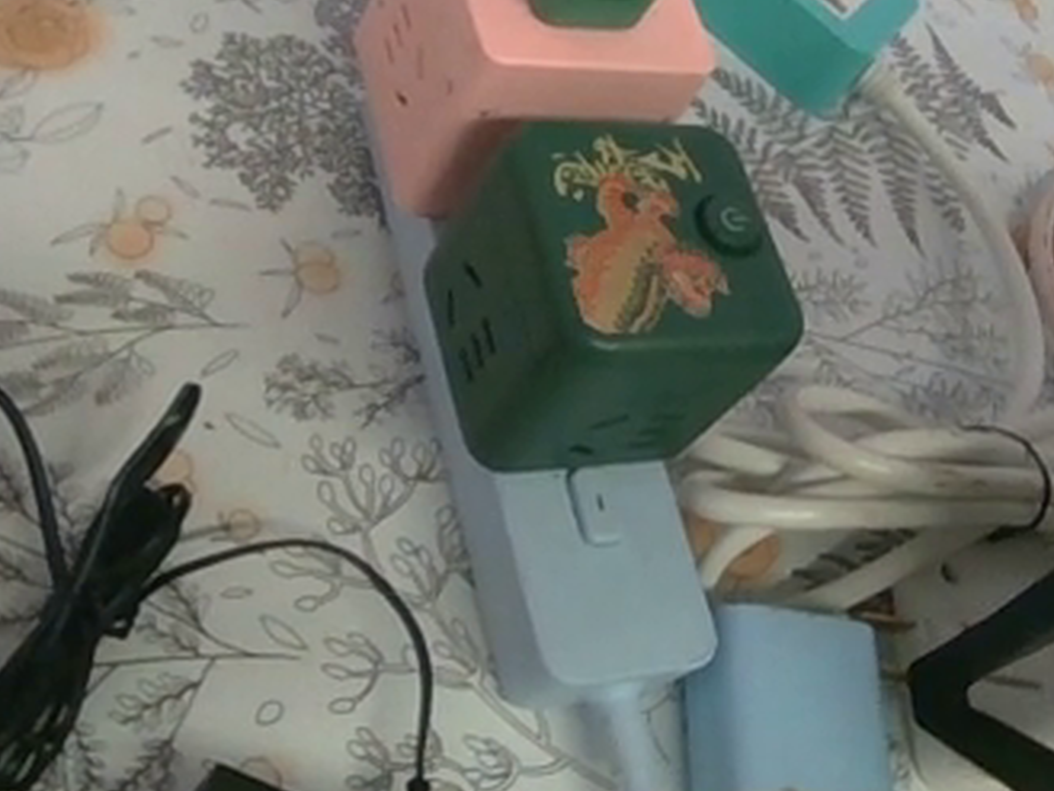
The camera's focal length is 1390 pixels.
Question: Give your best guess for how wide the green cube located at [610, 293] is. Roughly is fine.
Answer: ~73 millimetres

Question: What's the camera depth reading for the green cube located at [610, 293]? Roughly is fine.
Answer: ~266 millimetres

